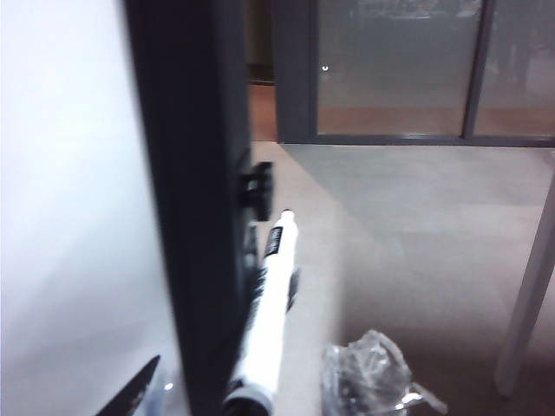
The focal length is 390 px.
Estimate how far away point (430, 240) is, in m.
1.762
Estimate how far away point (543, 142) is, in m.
2.739
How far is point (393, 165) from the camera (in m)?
2.552
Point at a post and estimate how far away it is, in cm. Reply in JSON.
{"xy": [195, 217], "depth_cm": 14.6}
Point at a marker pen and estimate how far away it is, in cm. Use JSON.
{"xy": [271, 304], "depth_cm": 16.1}
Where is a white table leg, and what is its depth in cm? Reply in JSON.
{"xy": [524, 312], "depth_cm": 96.6}
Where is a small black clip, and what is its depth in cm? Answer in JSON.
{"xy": [257, 186], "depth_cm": 14.5}
